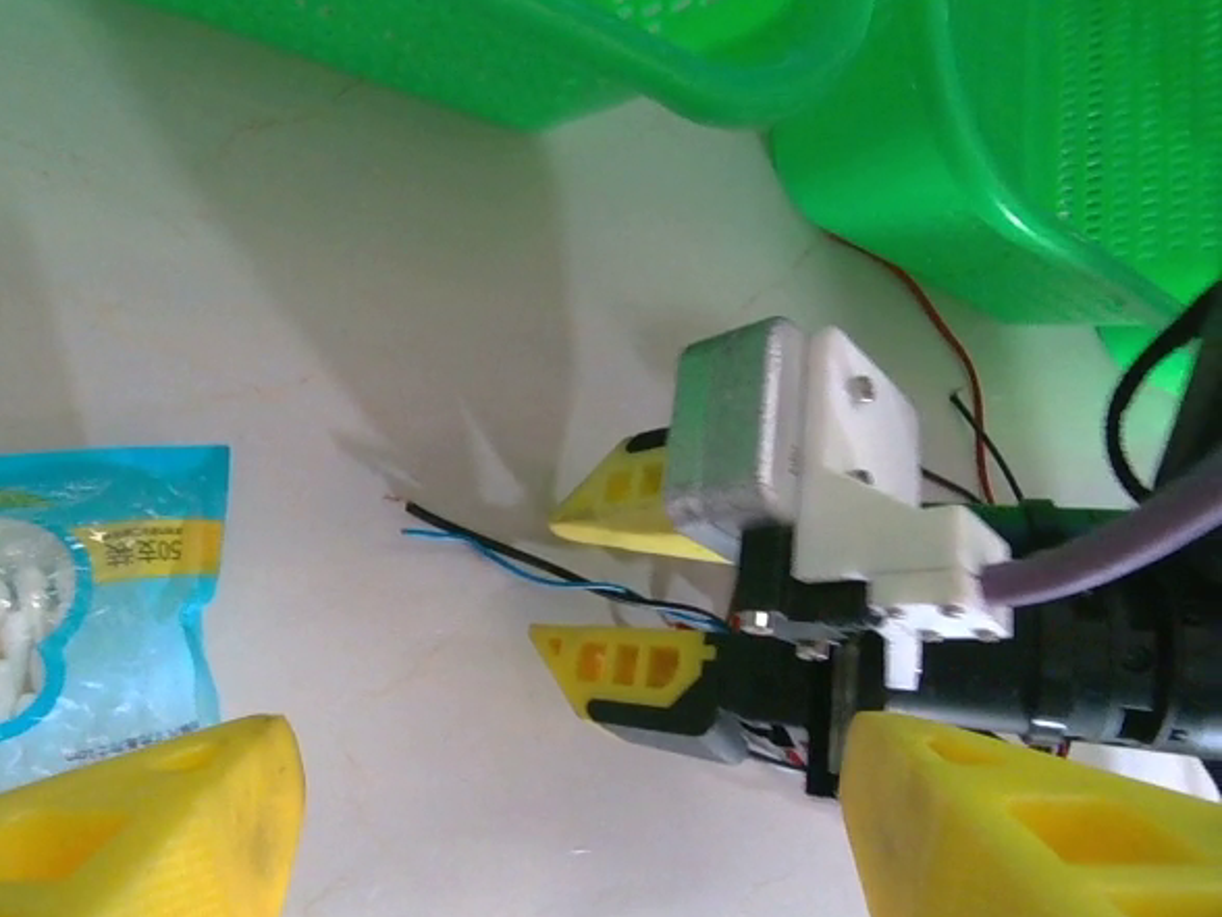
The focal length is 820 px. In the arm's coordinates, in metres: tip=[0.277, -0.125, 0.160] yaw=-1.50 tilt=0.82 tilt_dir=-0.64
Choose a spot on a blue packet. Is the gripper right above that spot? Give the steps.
Blue packet: pixel (55, 572)
Spot straight below the gripper: (258, 654)
Offset right in the image: about -0.049 m
Offset up in the image: about 0.021 m
Image right, in the arm's axes = (cos(yaw), sin(yaw)) = (cos(-1.50), sin(-1.50)) = (0.071, -0.997)
Image up, in the arm's axes = (-sin(yaw), cos(yaw)) = (0.997, 0.071)
Move = offset right * image right + offset up * image up = -0.049 * (0.071, -0.997) + 0.021 * (0.997, 0.071) = (0.017, 0.050) m
New position = tip + move = (0.277, -0.125) + (0.017, 0.050) = (0.294, -0.075) m
Length of the move = sqrt(0.017^2 + 0.050^2) = 0.053 m
Lined up (within 0.02 m)? 0.053 >= 0.02, so no
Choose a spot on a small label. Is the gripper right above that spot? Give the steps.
Small label: pixel (152, 547)
Spot straight below the gripper: (258, 654)
Offset right in the image: about -0.029 m
Offset up in the image: about 0.027 m
Image right, in the arm's axes = (cos(yaw), sin(yaw)) = (cos(-1.50), sin(-1.50)) = (0.071, -0.997)
Image up, in the arm's axes = (-sin(yaw), cos(yaw)) = (0.997, 0.071)
Move = offset right * image right + offset up * image up = -0.029 * (0.071, -0.997) + 0.027 * (0.997, 0.071) = (0.025, 0.031) m
New position = tip + move = (0.277, -0.125) + (0.025, 0.031) = (0.302, -0.094) m
Length of the move = sqrt(0.025^2 + 0.031^2) = 0.040 m
Lined up (within 0.02 m)? 0.040 >= 0.02, so no
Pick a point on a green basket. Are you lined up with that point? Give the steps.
Green basket: pixel (541, 11)
Spot straight below the gripper: (258, 654)
Offset right in the image: about 0.023 m
Offset up in the image: about 0.129 m
Image right, in the arm's axes = (cos(yaw), sin(yaw)) = (cos(-1.50), sin(-1.50)) = (0.071, -0.997)
Image up, in the arm's axes = (-sin(yaw), cos(yaw)) = (0.997, 0.071)
Move = offset right * image right + offset up * image up = 0.023 * (0.071, -0.997) + 0.129 * (0.997, 0.071) = (0.130, -0.014) m
New position = tip + move = (0.277, -0.125) + (0.130, -0.014) = (0.407, -0.139) m
Length of the move = sqrt(0.130^2 + (-0.014)^2) = 0.131 m
Lined up (within 0.02 m)? 0.131 >= 0.02, so no
